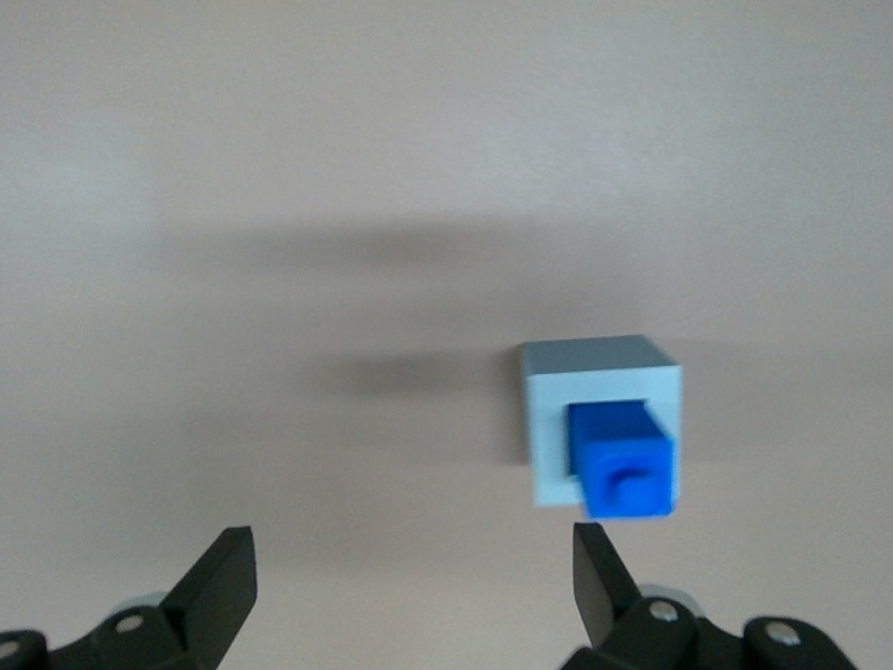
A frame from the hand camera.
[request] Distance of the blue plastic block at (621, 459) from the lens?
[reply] 300 mm
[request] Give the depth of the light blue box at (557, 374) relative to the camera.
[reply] 342 mm
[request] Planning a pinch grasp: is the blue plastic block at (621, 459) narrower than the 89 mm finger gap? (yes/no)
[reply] yes
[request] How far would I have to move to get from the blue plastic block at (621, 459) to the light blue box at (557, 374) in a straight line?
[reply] 68 mm
